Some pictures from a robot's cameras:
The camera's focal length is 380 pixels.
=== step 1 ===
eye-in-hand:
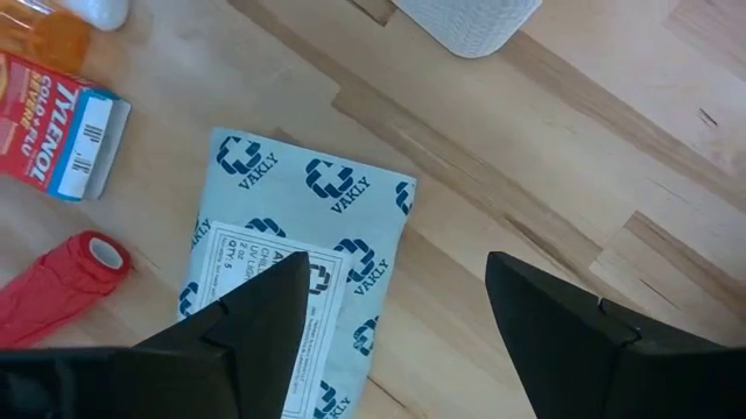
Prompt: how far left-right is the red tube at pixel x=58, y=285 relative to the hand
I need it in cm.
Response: Something like 20.4cm left.

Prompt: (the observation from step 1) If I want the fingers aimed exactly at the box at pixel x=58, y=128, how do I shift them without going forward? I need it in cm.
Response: 21.0cm left and 2.0cm up to line up with the box at pixel x=58, y=128.

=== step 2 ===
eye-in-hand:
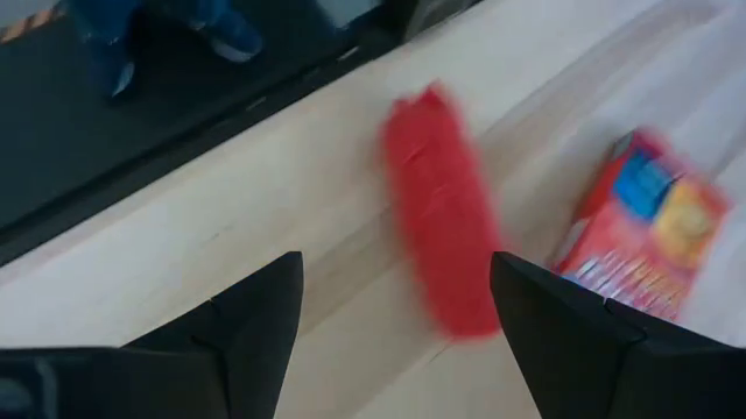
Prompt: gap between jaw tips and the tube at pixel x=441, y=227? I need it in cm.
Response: Distance is 6.3cm.

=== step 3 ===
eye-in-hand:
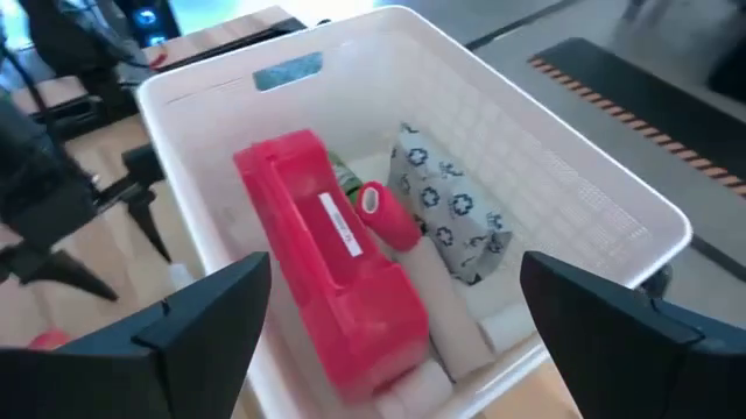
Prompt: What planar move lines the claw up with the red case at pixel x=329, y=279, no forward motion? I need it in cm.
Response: Approximately 4.1cm left and 8.8cm down.

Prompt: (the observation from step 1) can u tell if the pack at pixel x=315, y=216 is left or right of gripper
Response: Pretty sure it's left.

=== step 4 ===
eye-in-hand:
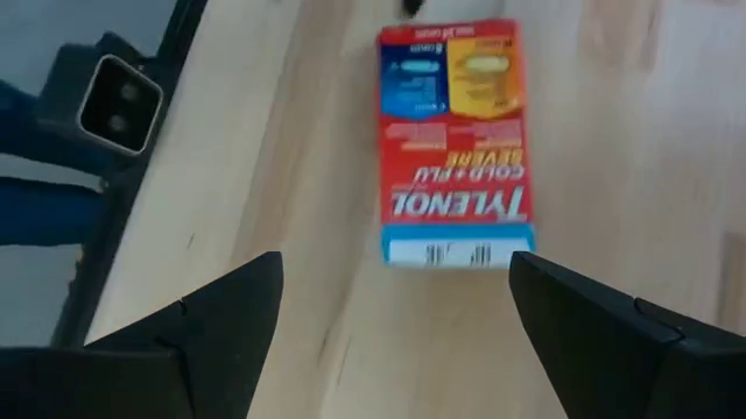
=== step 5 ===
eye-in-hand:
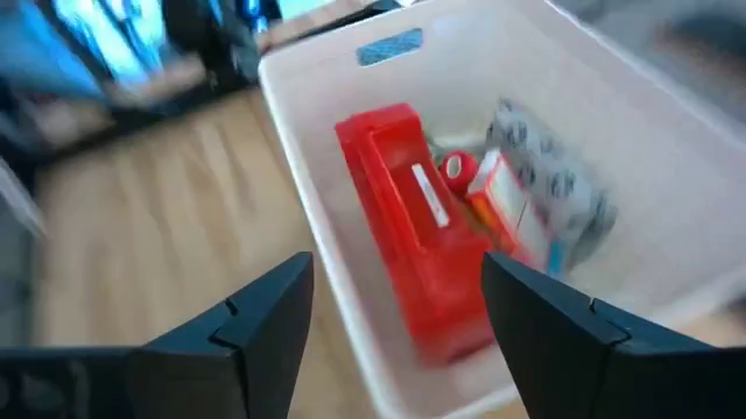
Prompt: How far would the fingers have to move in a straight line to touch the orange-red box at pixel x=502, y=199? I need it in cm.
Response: Roughly 27.0cm.

